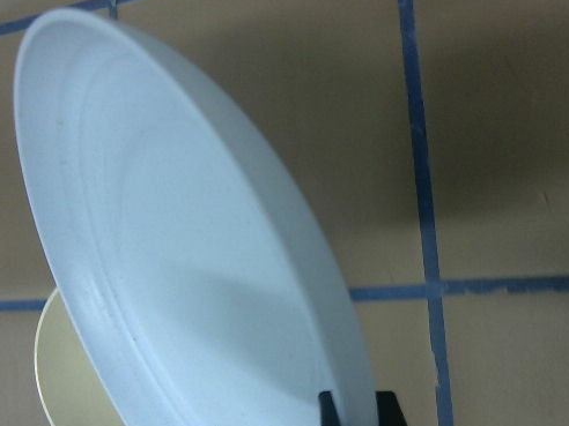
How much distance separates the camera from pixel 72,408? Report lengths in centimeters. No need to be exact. 37 cm
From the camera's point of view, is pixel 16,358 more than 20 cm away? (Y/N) Y
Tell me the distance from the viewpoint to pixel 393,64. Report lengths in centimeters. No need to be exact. 31 cm
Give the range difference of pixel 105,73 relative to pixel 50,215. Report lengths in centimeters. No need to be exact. -4 cm
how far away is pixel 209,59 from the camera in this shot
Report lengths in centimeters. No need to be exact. 37 cm
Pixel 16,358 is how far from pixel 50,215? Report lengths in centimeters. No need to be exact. 30 cm
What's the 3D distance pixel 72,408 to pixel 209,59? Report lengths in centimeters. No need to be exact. 26 cm
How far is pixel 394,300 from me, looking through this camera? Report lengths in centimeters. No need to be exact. 32 cm
